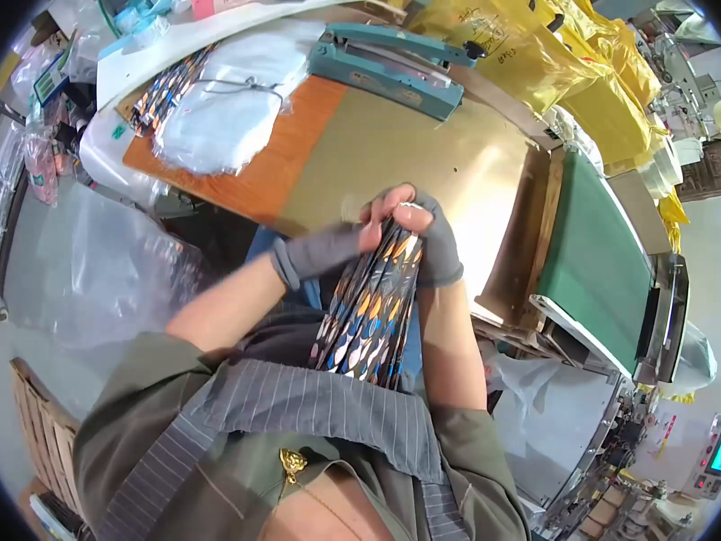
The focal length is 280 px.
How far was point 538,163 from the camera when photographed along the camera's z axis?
0.58 metres

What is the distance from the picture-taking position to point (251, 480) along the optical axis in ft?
0.44

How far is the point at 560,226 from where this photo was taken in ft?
1.53

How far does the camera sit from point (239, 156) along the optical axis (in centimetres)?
40.2

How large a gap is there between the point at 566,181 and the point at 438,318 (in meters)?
0.50

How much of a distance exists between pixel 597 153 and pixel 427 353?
1166 millimetres

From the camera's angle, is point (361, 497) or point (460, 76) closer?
point (361, 497)

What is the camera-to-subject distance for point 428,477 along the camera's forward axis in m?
0.17

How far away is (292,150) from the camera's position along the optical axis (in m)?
0.45

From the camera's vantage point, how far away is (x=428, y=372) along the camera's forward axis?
335 millimetres

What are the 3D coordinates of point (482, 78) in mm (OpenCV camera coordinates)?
(273, -437, 468)

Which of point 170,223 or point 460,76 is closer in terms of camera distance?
point 460,76

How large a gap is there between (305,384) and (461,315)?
0.627 feet

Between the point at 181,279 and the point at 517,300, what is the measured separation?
0.82 meters

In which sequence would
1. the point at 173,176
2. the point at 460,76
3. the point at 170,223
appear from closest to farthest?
1. the point at 173,176
2. the point at 460,76
3. the point at 170,223

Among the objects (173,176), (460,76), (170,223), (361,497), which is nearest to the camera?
(361,497)

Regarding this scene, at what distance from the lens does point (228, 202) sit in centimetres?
42.7

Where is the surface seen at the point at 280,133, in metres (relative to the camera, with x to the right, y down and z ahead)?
(-0.145, -0.247, 0.439)

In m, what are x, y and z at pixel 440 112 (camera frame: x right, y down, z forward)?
(0.160, -0.322, 0.477)

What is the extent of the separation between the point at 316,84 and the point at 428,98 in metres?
0.22

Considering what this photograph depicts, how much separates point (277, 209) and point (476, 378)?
40.6cm

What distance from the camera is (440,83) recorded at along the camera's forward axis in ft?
1.39
